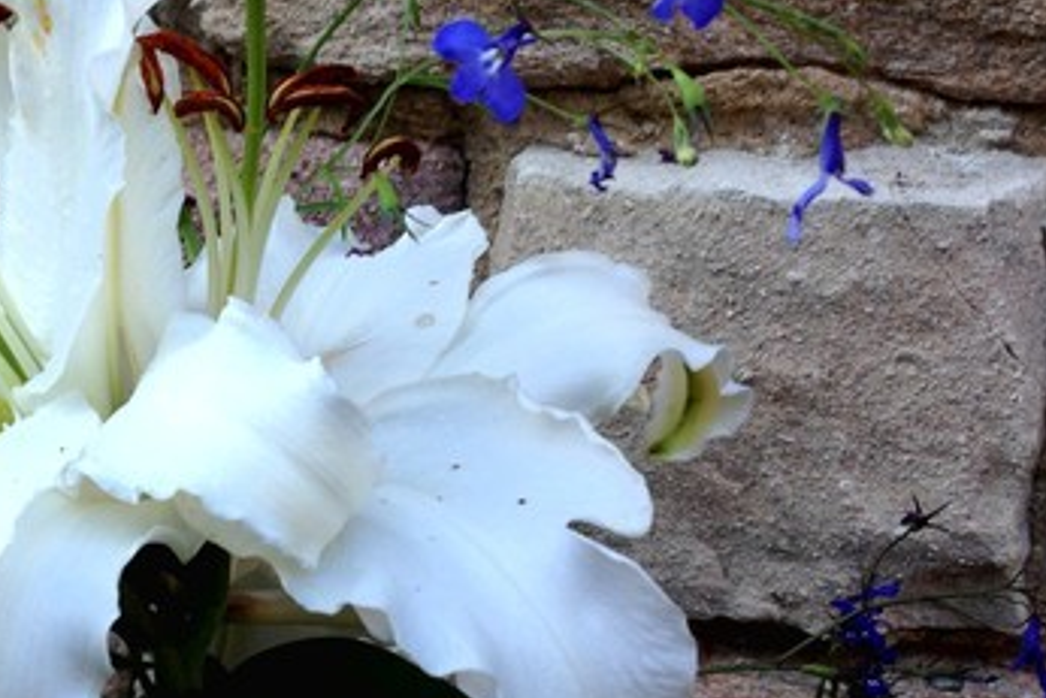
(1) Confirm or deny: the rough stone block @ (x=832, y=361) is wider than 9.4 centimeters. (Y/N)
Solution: Y.
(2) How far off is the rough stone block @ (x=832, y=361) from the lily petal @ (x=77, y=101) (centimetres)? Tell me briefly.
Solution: That's roughly 25.5 centimeters.
